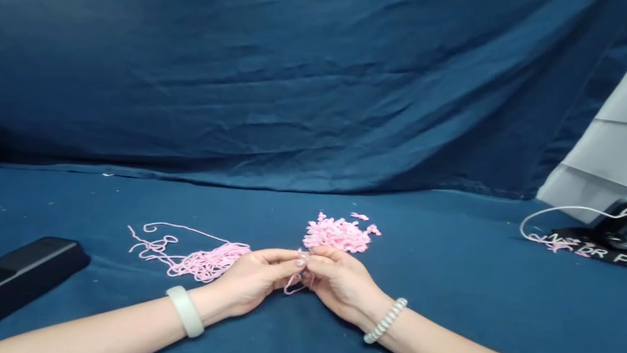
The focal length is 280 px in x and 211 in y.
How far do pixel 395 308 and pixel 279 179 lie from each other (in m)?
0.497

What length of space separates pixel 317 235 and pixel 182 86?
1.579 ft

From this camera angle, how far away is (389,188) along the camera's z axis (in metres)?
0.703

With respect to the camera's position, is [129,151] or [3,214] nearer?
[3,214]

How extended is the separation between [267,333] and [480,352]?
19.5 cm

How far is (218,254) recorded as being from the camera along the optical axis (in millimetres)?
386

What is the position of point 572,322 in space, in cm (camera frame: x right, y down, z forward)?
(29.8, 22.2, 31.3)

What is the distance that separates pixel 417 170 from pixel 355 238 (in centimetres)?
32.4

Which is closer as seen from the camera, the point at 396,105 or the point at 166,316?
the point at 166,316

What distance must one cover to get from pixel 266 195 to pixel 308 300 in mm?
370

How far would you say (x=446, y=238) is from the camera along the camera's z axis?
505 mm

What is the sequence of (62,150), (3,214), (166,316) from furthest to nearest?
(62,150)
(3,214)
(166,316)

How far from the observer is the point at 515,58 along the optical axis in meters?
0.584

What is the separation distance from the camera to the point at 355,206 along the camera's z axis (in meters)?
0.626

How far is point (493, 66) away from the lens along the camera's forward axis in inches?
23.21

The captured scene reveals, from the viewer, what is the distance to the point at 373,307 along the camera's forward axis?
264 mm

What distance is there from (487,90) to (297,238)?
530 mm

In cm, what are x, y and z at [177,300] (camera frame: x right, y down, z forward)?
(-13.2, 15.9, 24.7)

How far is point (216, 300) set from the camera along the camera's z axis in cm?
25.7

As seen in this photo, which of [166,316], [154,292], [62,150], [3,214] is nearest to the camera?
[166,316]

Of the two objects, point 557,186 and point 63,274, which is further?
point 557,186

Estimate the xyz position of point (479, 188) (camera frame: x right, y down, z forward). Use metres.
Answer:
(0.422, 0.046, 0.749)

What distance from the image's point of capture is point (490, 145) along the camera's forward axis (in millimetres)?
673
